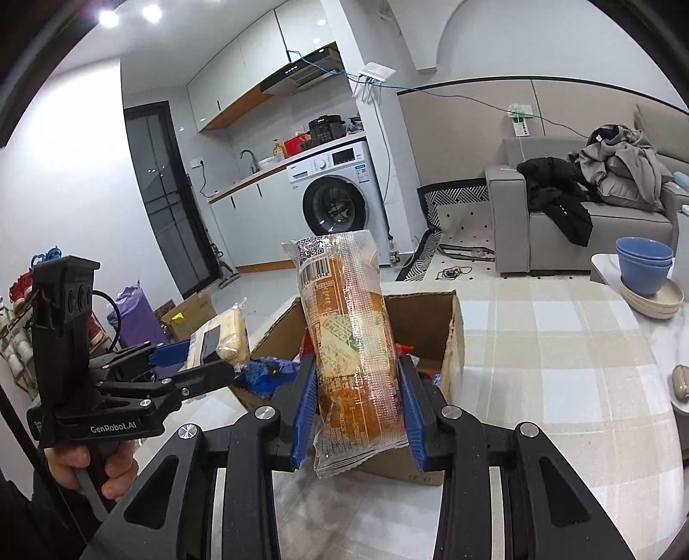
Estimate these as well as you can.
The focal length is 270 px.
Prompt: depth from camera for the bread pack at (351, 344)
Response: ~11.4 cm

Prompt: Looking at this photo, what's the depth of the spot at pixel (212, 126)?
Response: ~218.0 cm

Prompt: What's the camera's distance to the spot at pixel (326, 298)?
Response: ~12.2 cm

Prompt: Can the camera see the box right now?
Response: Yes

